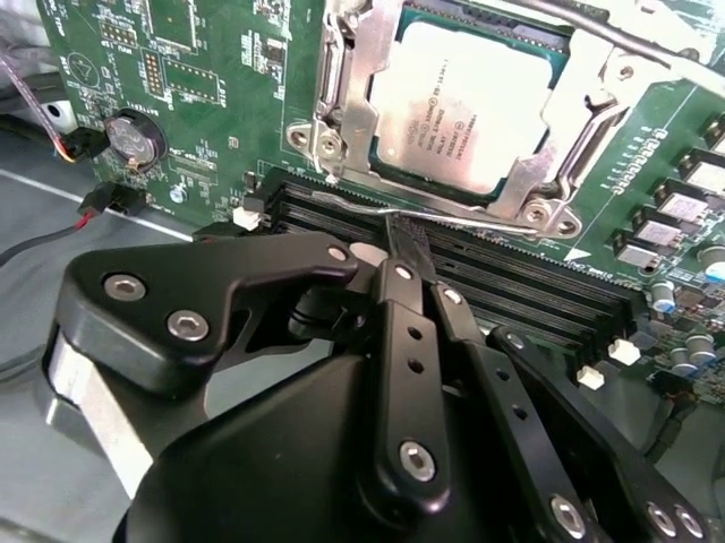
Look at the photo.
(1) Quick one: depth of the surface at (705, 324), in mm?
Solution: 158 mm.
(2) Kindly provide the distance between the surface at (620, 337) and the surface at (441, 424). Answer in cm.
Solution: I'd say 11.2 cm.
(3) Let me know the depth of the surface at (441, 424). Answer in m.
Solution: Estimated at 0.073 m.
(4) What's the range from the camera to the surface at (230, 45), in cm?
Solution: Depth: 13.8 cm.
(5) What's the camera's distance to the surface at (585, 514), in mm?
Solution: The depth is 68 mm.
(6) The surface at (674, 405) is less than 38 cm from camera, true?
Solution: yep
